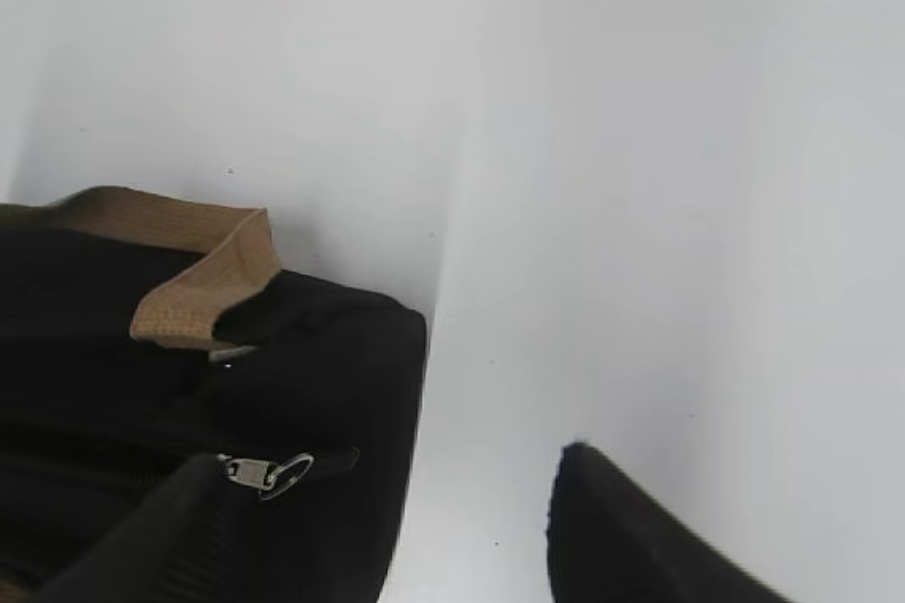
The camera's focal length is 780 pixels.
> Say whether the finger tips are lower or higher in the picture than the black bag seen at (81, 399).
In the picture, the finger tips appear lower than the black bag seen at (81, 399).
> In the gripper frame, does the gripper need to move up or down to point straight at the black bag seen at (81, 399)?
Go down.
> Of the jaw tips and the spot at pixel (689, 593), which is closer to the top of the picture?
The jaw tips are closer to the top edge than the spot at pixel (689, 593).
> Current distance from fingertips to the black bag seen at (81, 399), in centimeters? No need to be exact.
Around 15 cm, I'd say.
